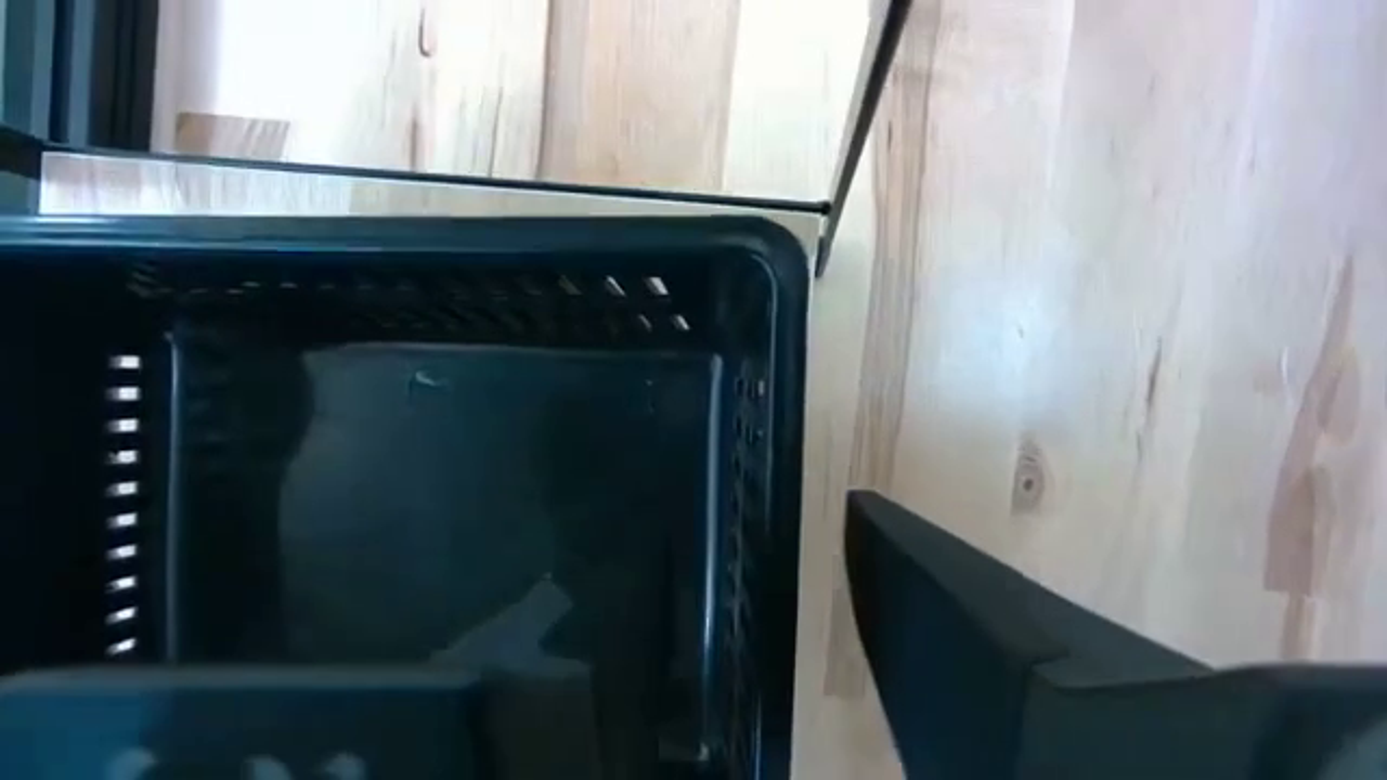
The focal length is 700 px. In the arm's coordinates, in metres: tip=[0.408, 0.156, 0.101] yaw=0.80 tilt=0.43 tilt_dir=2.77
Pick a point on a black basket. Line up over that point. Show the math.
Black basket: pixel (434, 434)
Where the gripper would land: (798, 475)
Offset right in the picture ≈ -0.100 m
Offset up in the picture ≈ 0.013 m
Picture right, in the arm's axes = (cos(yaw), sin(yaw)) = (cos(0.80), sin(0.80)) = (0.697, 0.717)
Picture up, in the arm's axes = (-sin(yaw), cos(yaw)) = (-0.717, 0.697)
Move = offset right * picture right + offset up * picture up = -0.100 * (0.697, 0.717) + 0.013 * (-0.717, 0.697) = (-0.079, -0.063) m
Goal = tip + move = (0.408, 0.156) + (-0.079, -0.063) = (0.329, 0.093) m
Length of the move = sqrt((-0.079)^2 + (-0.063)^2) = 0.101 m
Lined up before the move (within 0.02 m)? 0.101 >= 0.02, so no
